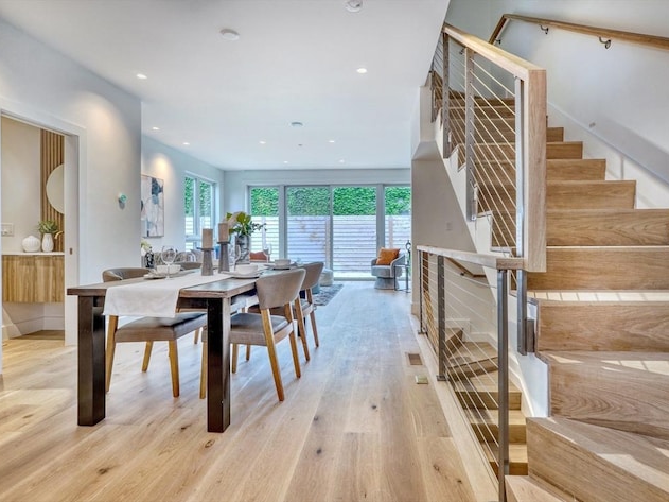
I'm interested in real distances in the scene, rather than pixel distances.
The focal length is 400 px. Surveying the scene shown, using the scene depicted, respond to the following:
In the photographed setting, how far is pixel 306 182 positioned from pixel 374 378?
23.7 feet

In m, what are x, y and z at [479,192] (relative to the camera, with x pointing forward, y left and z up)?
(2.43, -0.87, 0.35)

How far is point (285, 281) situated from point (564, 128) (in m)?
2.77

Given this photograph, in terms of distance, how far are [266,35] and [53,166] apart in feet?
10.1

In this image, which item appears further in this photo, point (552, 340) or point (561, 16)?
point (561, 16)

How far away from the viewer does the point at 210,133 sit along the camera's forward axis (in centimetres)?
624

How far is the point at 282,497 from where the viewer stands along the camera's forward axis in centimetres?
156

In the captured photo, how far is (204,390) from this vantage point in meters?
2.59

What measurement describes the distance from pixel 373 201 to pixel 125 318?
21.0 feet

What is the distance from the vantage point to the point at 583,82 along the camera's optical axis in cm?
316

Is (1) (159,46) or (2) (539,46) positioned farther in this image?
(2) (539,46)

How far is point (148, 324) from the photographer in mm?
2537

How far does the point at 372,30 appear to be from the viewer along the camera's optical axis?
306 cm

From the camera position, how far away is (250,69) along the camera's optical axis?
3.79 metres

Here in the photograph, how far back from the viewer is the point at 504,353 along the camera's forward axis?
1.36 m

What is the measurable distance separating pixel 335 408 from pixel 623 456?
1.53 meters

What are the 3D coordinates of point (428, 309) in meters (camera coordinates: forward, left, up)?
(3.86, -0.90, -0.56)

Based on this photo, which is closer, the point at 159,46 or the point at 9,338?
the point at 159,46

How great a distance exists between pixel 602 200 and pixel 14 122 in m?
5.66

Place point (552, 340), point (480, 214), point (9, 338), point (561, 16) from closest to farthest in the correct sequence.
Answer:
point (552, 340) < point (480, 214) < point (561, 16) < point (9, 338)

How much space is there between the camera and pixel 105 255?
411cm

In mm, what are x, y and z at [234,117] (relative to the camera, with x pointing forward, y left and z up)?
(5373, 1330, 1782)

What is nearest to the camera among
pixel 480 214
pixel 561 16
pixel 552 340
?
pixel 552 340
